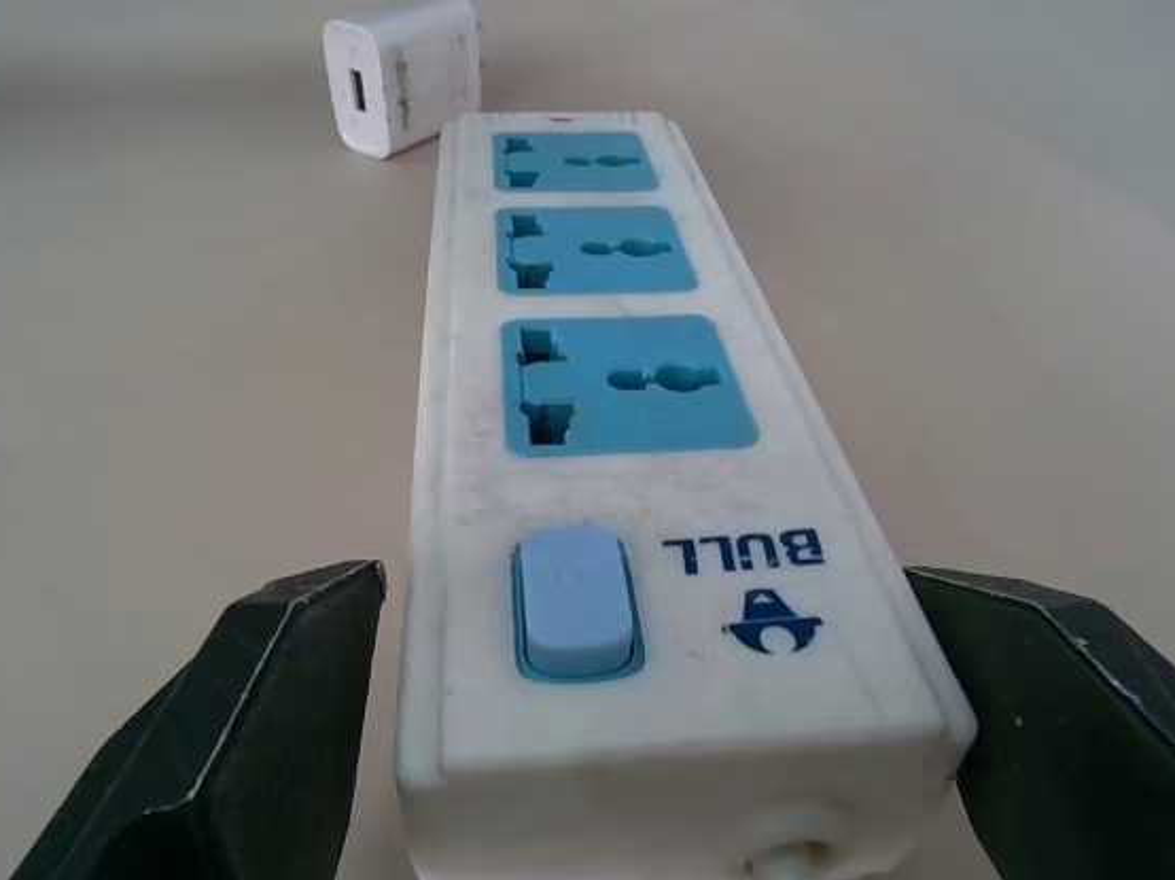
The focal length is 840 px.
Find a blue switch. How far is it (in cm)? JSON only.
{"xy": [575, 616], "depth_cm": 8.1}
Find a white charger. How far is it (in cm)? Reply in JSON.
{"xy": [401, 64], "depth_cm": 25.6}
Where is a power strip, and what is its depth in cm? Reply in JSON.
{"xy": [675, 666], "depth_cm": 8.1}
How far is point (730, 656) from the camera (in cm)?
8.2
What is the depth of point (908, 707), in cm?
7.8
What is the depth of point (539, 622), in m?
0.08
